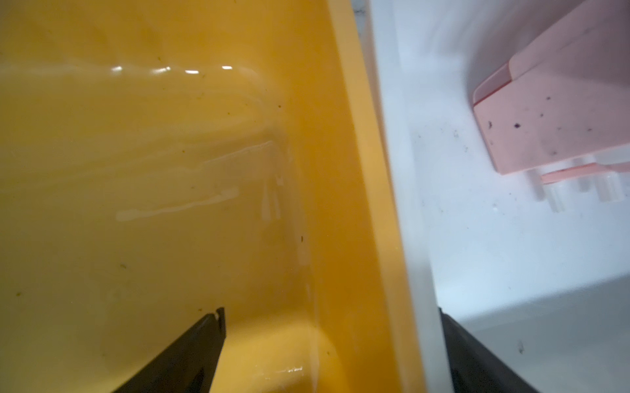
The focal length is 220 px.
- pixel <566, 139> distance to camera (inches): 4
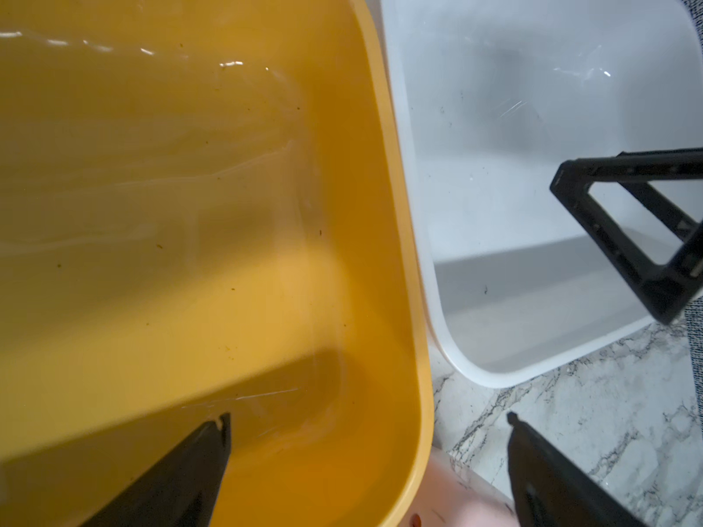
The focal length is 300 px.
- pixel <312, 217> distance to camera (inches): 7
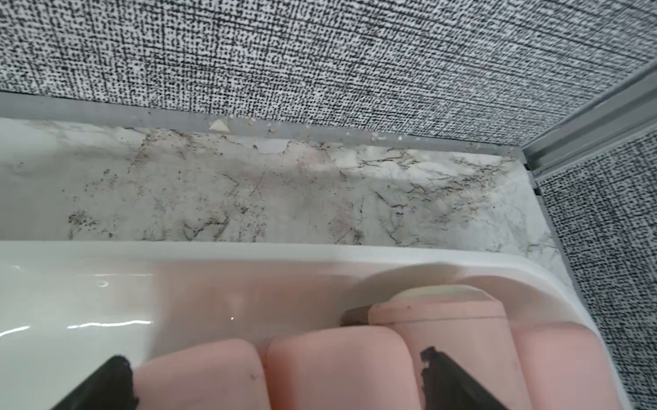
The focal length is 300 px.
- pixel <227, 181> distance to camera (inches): 8
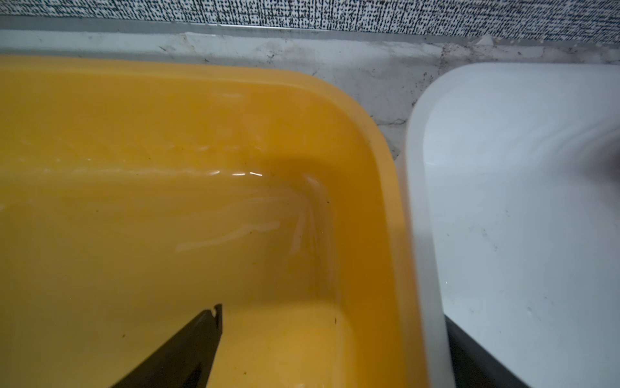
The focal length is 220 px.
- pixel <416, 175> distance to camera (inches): 4
